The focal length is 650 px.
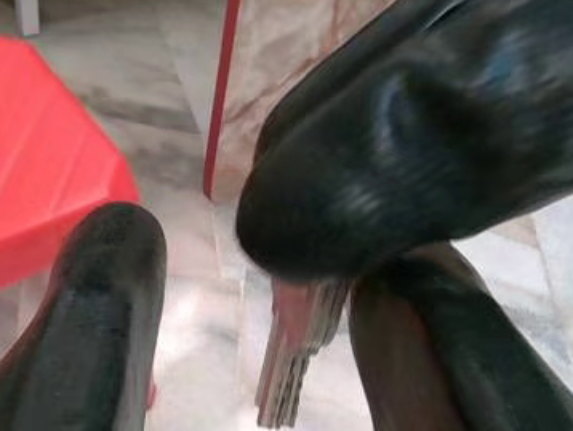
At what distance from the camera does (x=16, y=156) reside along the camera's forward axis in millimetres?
551

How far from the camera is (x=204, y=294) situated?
1.037 meters

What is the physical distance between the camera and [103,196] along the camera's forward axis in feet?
1.804

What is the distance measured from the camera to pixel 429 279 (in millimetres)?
80

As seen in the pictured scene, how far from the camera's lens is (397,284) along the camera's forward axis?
81 millimetres

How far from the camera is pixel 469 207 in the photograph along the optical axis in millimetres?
77

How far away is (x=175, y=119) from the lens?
1.284 meters

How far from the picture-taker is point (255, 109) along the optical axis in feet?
2.602
